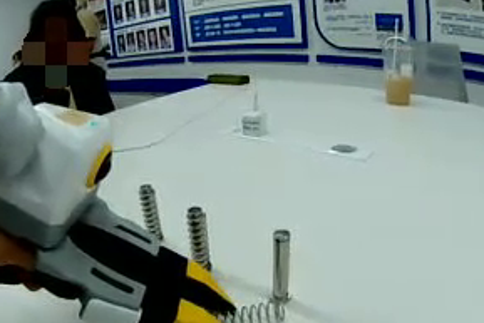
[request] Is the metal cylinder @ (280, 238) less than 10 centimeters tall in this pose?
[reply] yes
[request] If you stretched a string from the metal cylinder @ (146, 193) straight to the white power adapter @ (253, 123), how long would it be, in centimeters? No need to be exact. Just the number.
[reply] 33
